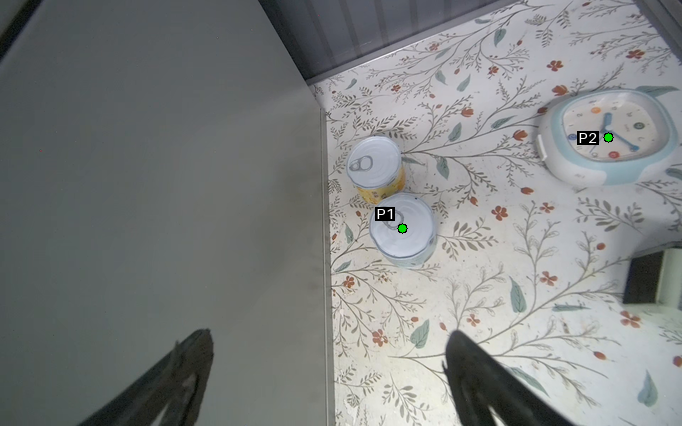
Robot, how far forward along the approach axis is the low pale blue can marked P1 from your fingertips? 17.4 cm
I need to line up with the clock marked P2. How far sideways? right: 30.0 cm
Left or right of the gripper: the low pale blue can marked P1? right
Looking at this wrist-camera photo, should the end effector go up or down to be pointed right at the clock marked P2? up
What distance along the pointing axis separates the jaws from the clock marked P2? 19.3 cm
